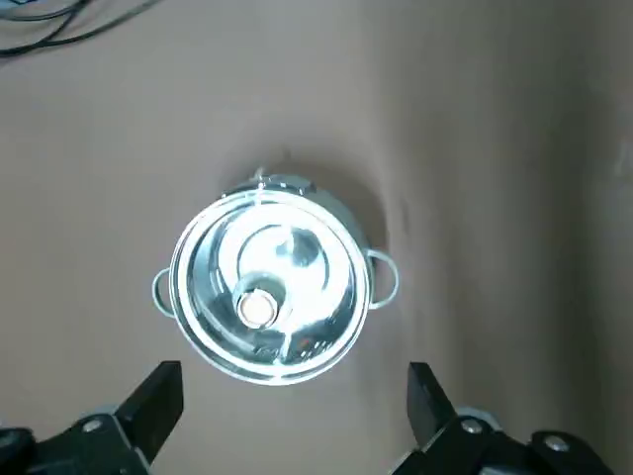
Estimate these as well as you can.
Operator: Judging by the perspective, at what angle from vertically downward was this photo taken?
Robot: 12°
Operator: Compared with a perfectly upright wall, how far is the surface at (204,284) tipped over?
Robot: 20°
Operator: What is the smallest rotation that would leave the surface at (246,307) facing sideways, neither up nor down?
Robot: 86°
